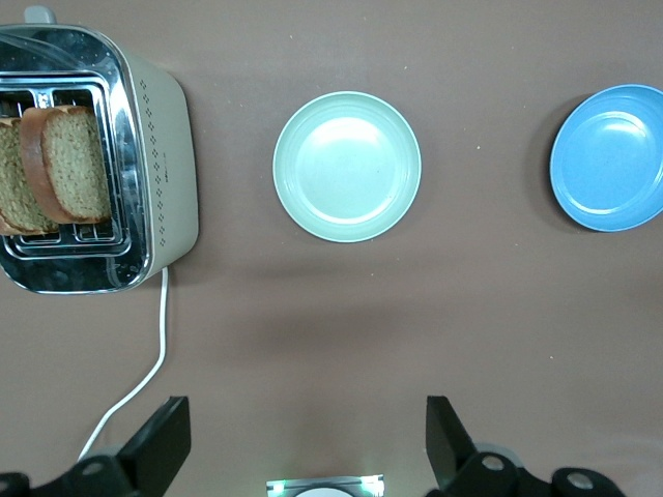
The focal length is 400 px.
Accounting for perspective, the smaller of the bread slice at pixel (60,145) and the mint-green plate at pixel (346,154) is the bread slice.
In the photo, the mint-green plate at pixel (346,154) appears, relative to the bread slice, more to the right.
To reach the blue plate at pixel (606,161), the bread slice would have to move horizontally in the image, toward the right.
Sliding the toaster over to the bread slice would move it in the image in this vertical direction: down.
